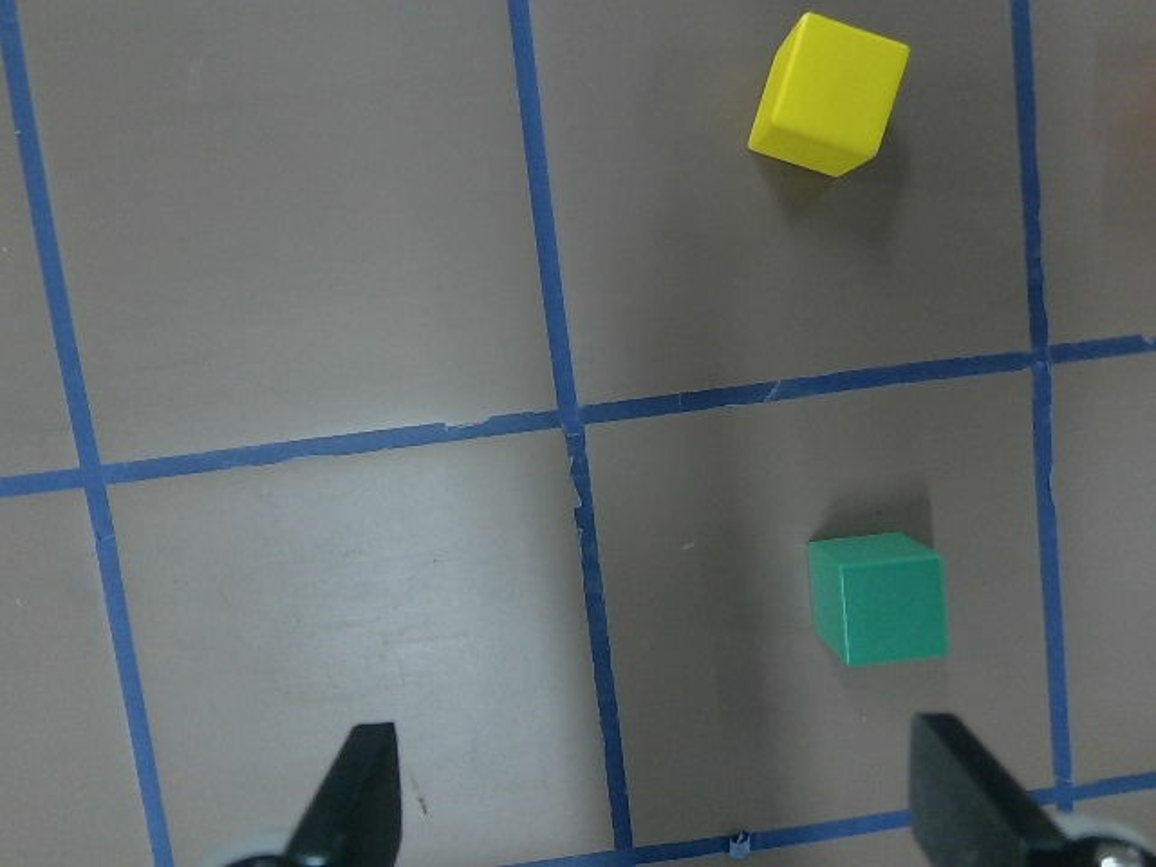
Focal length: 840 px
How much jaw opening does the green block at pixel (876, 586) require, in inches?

About 2.5 inches

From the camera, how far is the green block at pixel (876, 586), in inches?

About 15.4 inches

